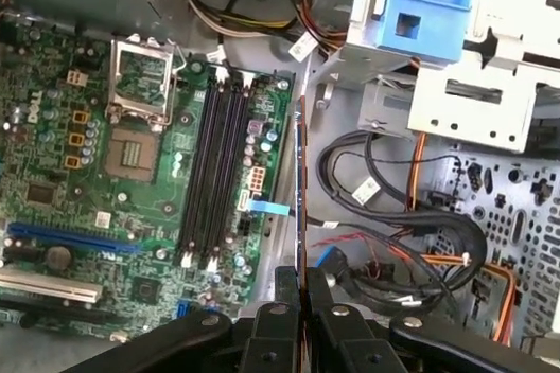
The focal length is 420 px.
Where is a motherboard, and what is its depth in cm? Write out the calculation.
Position in the image: (118, 230)
Edge pixels: (98, 336), (146, 42)
Span in pixels = √((146 − 98)² + (336 − 42)²) = 298 px
Actual span ≈ 24.6 cm
Distance from the camera = focal length × actual span ÷ span in pixels = 420 × 24.6 ÷ 298 = 34.7 cm
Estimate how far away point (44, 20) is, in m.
0.340
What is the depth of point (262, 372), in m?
0.083
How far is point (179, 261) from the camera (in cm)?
33.1
